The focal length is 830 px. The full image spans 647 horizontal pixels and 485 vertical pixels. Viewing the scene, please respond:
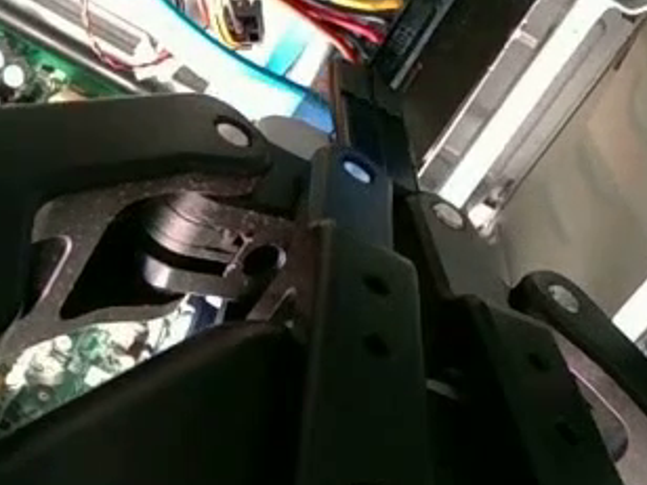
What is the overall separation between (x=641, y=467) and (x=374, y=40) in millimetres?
91

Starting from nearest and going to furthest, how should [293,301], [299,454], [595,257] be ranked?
1. [299,454]
2. [293,301]
3. [595,257]

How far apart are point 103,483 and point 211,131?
55mm

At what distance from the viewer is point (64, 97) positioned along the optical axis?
314 millimetres

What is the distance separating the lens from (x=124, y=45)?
31.5 cm

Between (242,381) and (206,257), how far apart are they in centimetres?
3.1

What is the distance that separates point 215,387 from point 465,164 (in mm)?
100

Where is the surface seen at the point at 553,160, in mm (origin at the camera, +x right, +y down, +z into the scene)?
(85, -31, 310)

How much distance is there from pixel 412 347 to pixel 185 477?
0.092 feet

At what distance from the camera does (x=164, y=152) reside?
10.2 cm

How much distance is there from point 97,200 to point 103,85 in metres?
0.240

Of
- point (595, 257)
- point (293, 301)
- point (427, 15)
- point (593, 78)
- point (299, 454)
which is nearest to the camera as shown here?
point (299, 454)

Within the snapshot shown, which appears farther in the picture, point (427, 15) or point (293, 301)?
point (427, 15)

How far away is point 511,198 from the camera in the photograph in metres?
0.336

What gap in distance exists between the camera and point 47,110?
9.6 cm

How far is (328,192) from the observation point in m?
0.113

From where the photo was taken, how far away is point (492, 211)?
0.339 metres

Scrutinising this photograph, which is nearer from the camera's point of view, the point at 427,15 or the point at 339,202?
the point at 339,202

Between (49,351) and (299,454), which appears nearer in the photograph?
(299,454)

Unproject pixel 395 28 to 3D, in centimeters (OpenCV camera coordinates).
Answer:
(1.4, -4.2, 15.9)

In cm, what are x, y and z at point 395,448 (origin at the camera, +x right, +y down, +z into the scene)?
(0.6, 1.8, 7.5)

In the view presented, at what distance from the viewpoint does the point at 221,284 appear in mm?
112

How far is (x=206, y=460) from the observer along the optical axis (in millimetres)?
74
